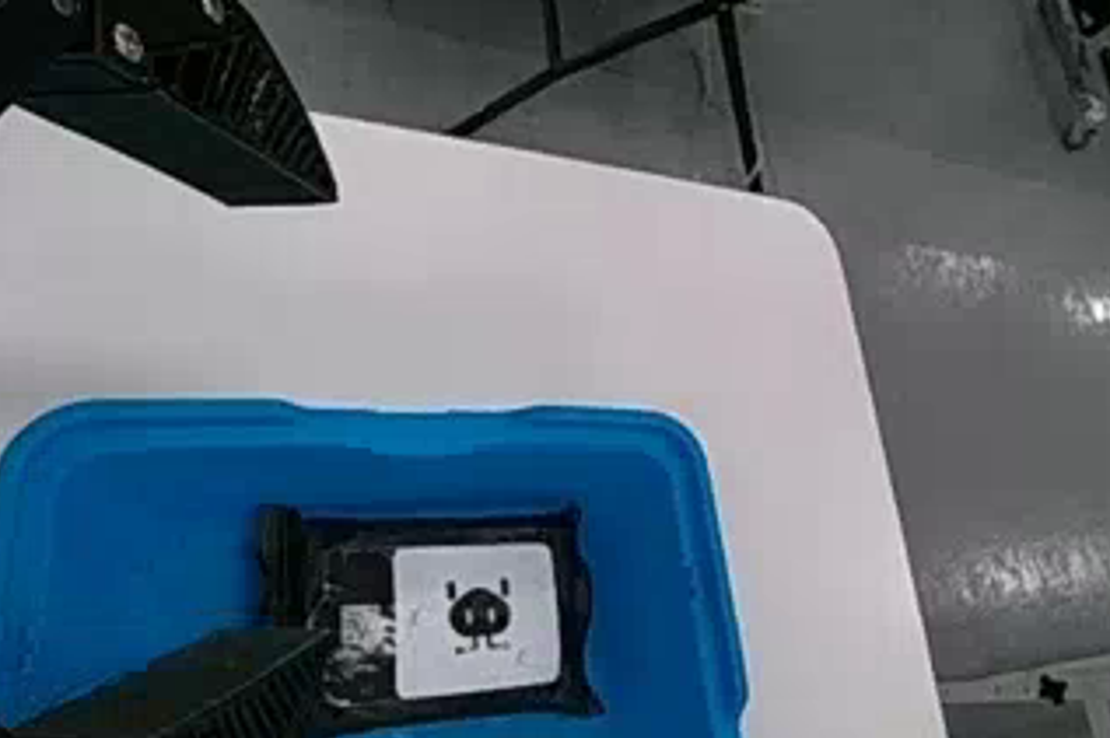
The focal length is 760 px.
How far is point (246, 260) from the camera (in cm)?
34.5
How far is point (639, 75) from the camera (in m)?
1.586
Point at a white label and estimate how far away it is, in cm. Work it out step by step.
Location: (470, 589)
Opposite edges: (398, 623), (559, 617)
Apparent size = sqrt((559 - 398)^2 + (623 - 617)^2) = 161 px
True size: about 6.7 cm
Depth = focal length * true size / apparent size = 760 * 6.7 / 161 = 31.6 cm
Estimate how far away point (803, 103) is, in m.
1.845
